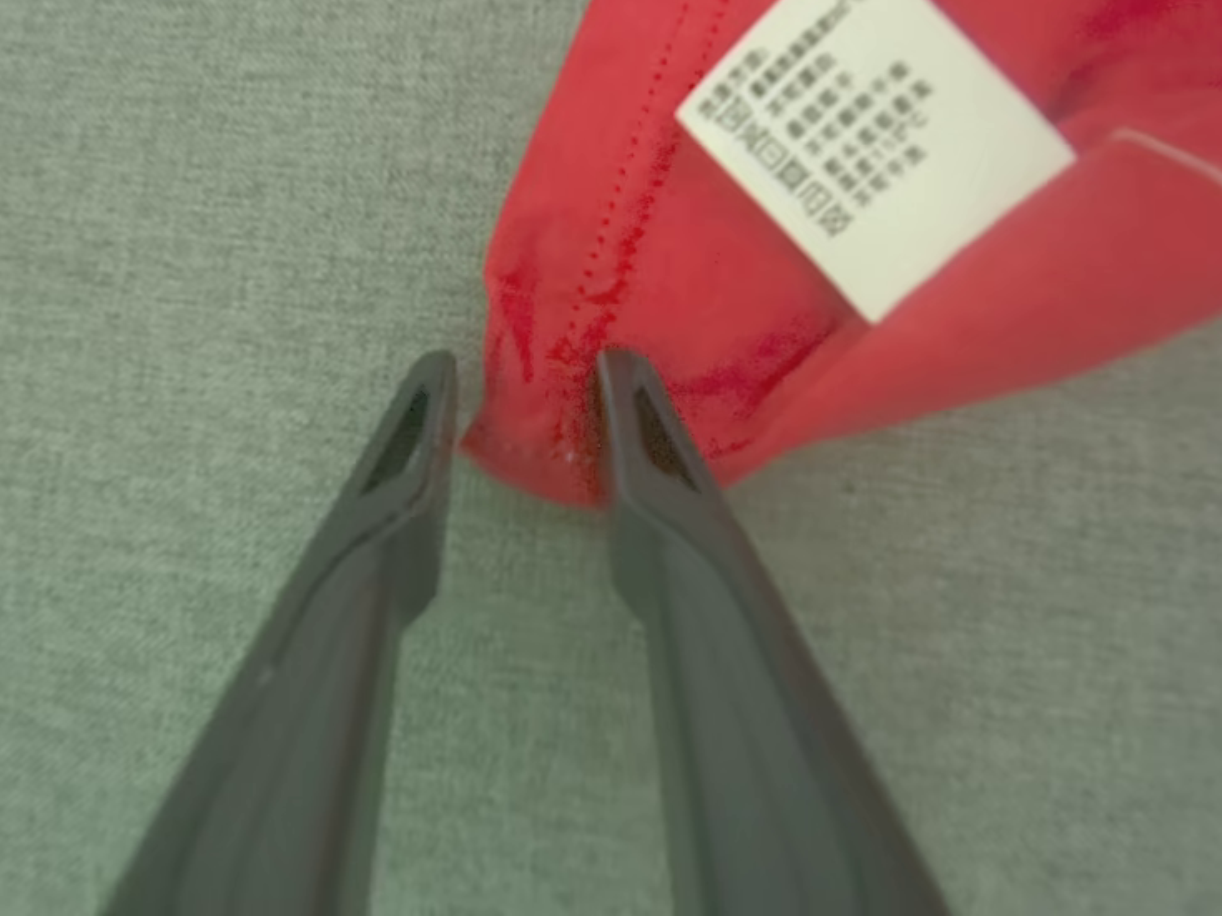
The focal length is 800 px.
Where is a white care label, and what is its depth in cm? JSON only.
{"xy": [858, 115], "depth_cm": 9.0}
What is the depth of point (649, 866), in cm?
9.8
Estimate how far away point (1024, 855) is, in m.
0.10
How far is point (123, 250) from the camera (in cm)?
11.6
